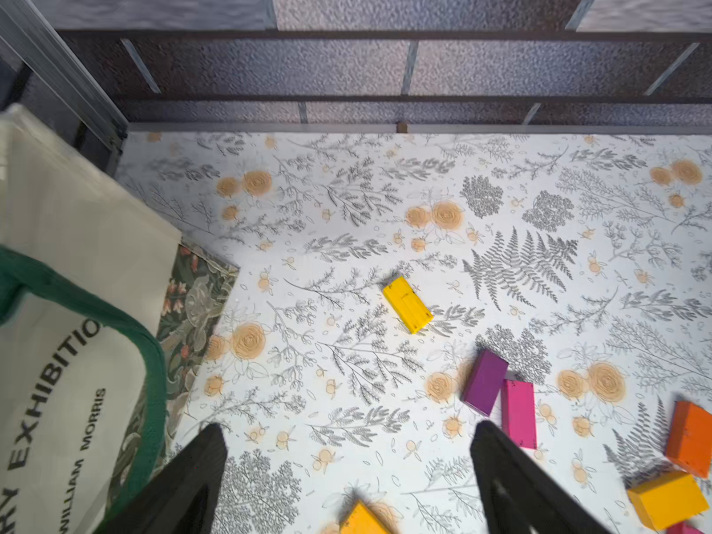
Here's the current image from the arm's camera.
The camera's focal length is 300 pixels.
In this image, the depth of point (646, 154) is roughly 45.4 centimetres.
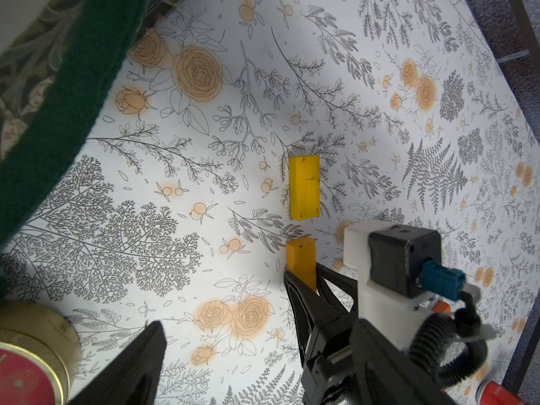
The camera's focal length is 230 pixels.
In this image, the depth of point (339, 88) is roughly 24.7 centimetres.
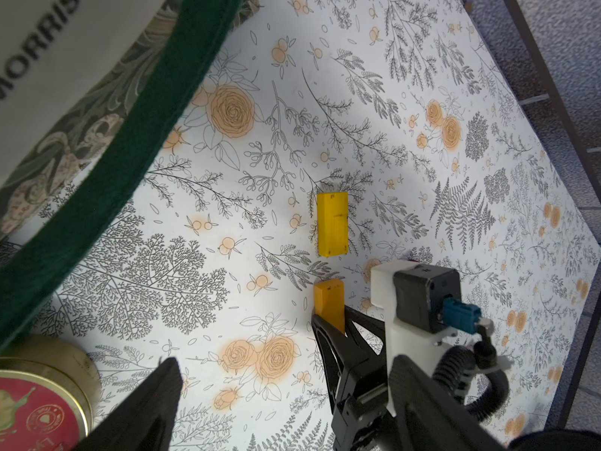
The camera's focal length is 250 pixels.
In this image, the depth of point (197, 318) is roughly 21.0 centimetres.
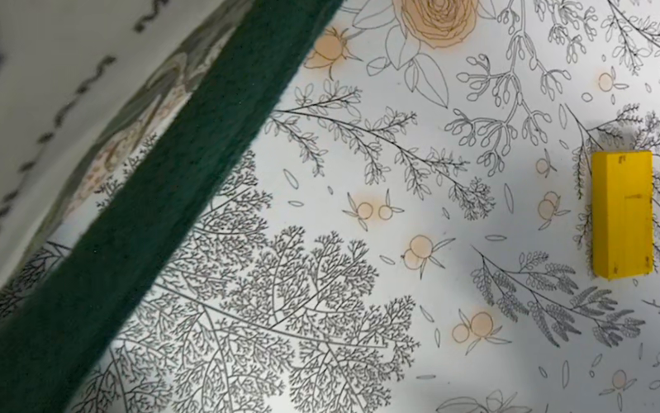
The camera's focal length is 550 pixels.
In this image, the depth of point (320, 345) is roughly 25.0 centimetres.
